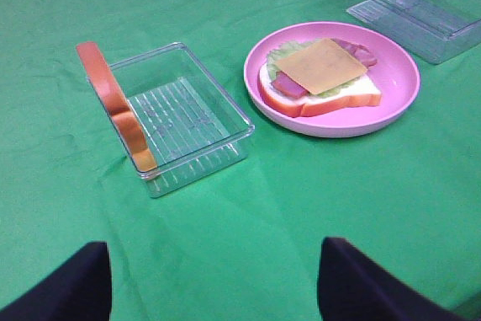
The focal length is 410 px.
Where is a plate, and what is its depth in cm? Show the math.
Location: (394, 74)
Edge pixels: (244, 73), (419, 86)
Size in pixels = sqrt((419 - 244)^2 + (86 - 73)^2) = 175 px
Real size ≈ 20.7 cm
Distance from the camera = focal length * real size / size in pixels = 410 * 20.7 / 175 = 48.5 cm
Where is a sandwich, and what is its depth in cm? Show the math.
Location: (318, 77)
Edge pixels: (258, 84), (368, 70)
Size in pixels = sqrt((368 - 258)^2 + (84 - 70)^2) = 111 px
Real size ≈ 13.4 cm
Distance from the camera = focal length * real size / size in pixels = 410 * 13.4 / 111 = 49.5 cm
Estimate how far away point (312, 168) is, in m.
0.46
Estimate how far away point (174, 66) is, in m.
0.56
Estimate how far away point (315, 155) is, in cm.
46.8
